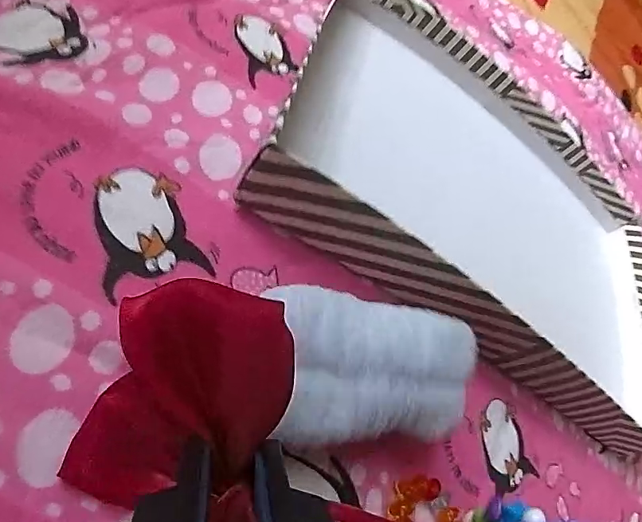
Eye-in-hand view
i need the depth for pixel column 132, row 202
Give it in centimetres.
16.8 centimetres.
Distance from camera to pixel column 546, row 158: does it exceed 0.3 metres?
Yes.
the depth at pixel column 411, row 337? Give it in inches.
6.1 inches.
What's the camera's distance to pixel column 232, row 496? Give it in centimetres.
11.2 centimetres.
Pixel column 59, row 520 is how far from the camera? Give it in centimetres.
10.8 centimetres.
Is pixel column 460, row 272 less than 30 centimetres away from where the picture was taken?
Yes.
